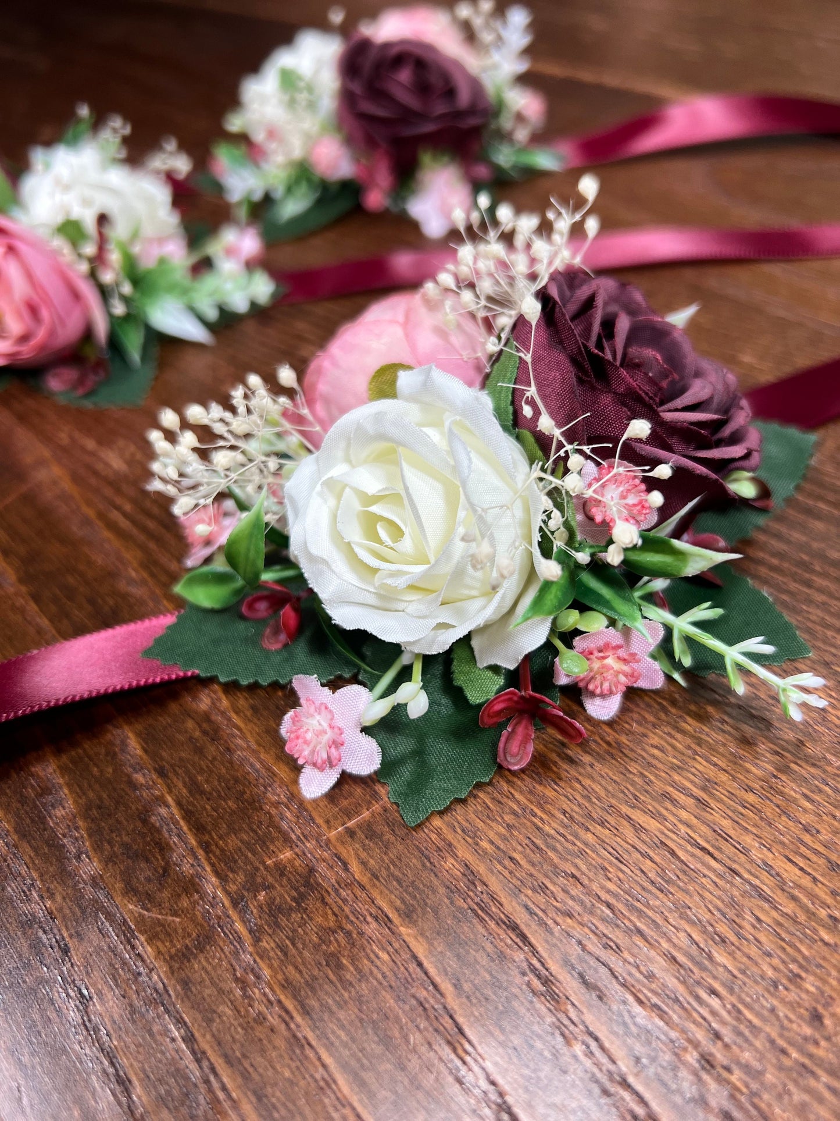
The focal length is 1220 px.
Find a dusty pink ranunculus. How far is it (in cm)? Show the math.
Location: (386, 345)
Edges: (304, 383), (474, 321)
Size in the image = √((474 - 304)² + (383 - 321)²) = 181 px
Actual size ≈ 3.1 cm
Distance from the camera = focal length · actual size / size in the image = 1220 · 3.1 / 181 = 20.9 cm
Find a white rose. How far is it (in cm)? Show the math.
Location: (420, 522)
Edges: (373, 401), (481, 664)
Size in the image = √((481 - 373)² + (664 - 401)²) = 284 px
Actual size ≈ 4.3 cm
Distance from the camera = focal length · actual size / size in the image = 1220 · 4.3 / 284 = 18.5 cm
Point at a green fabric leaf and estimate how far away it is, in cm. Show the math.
Location: (244, 650)
Edges: (154, 641), (351, 661)
Size in the image = √((351 - 154)² + (661 - 641)²) = 198 px
Actual size ≈ 3.5 cm
Distance from the camera = focal length · actual size / size in the image = 1220 · 3.5 / 198 = 21.6 cm
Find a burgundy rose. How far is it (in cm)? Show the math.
Location: (632, 384)
Edges: (542, 310), (753, 470)
Size in the image = √((753 - 542)² + (470 - 310)²) = 265 px
Actual size ≈ 4.2 cm
Distance from the camera = focal length · actual size / size in the image = 1220 · 4.2 / 265 = 19.3 cm
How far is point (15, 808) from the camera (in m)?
0.21
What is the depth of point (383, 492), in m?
0.19
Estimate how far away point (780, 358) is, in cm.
27.5
